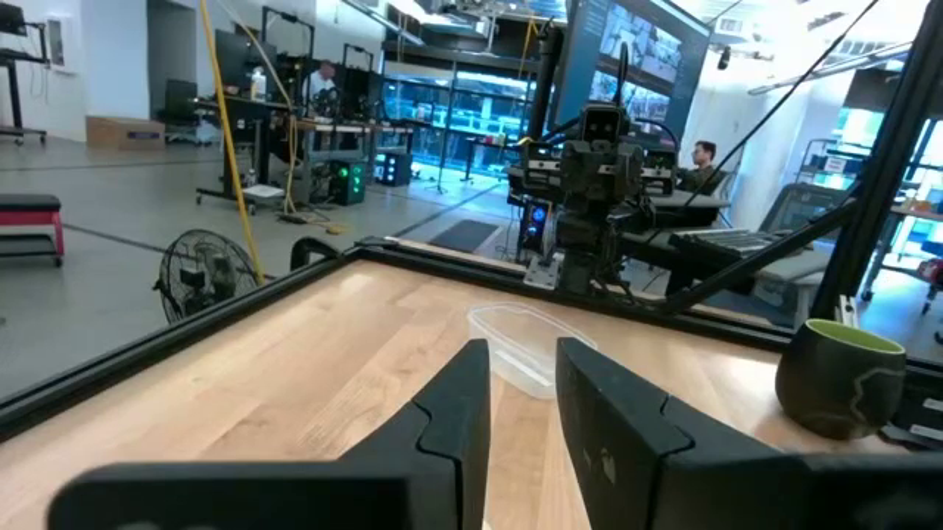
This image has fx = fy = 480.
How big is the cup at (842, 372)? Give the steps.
True size ≈ 12.2 cm
Edges: (821, 435), (857, 329)
Apparent size = sqrt((857 - 821)^2 + (435 - 329)^2) = 112 px
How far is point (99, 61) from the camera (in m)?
5.511
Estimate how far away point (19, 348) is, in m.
1.882
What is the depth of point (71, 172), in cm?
475.0
